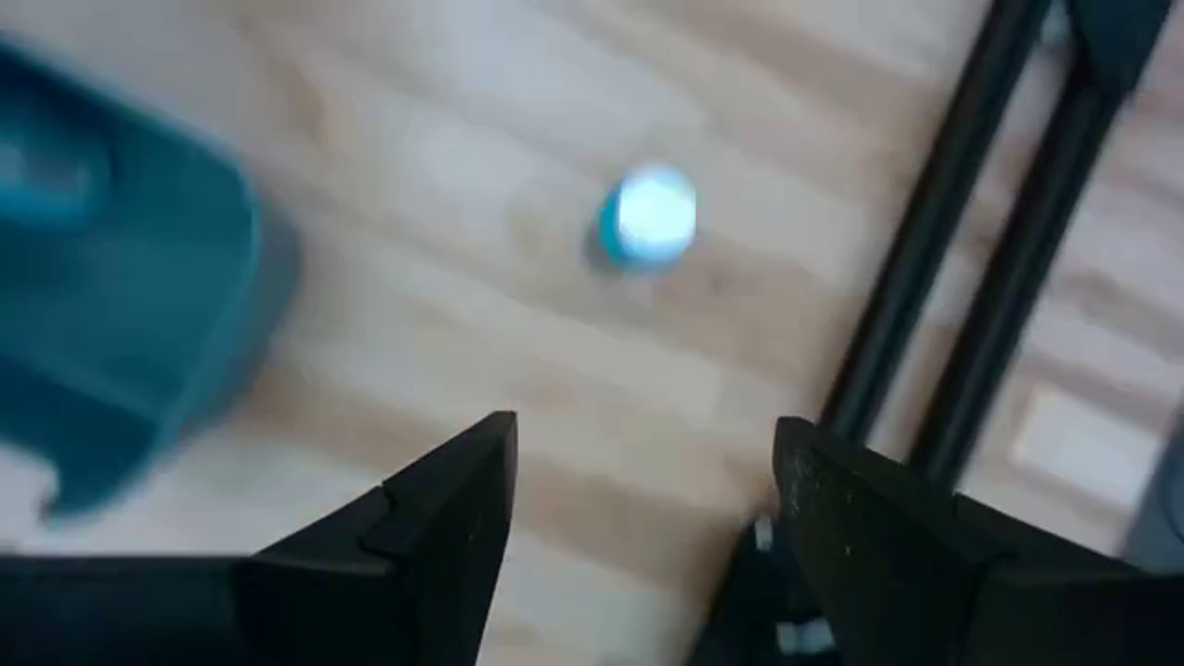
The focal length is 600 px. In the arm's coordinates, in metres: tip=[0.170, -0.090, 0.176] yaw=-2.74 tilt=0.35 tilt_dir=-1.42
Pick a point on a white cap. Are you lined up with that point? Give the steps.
White cap: at (648, 215)
Going straight down, the gripper lands at: (582, 362)
Gap right in the image ≈ 0.015 m
Gap up in the image ≈ 0.057 m
Image right, in the arm's axes = (cos(yaw), sin(yaw)) = (cos(-2.74), sin(-2.74)) = (-0.920, -0.391)
Image up, in the arm's axes = (-sin(yaw), cos(yaw)) = (0.391, -0.920)
Move = gap right · image right + gap up · image up = 0.015 · (-0.920, -0.391) + 0.057 · (0.391, -0.920) = (0.008, -0.058) m
Goal = tip + move = (0.170, -0.090) + (0.008, -0.058) = (0.178, -0.148) m
Length of the move = √(0.008² + (-0.058)²) = 0.059 m
Lined up (within 0.02 m)? 0.059 ≥ 0.02, so no
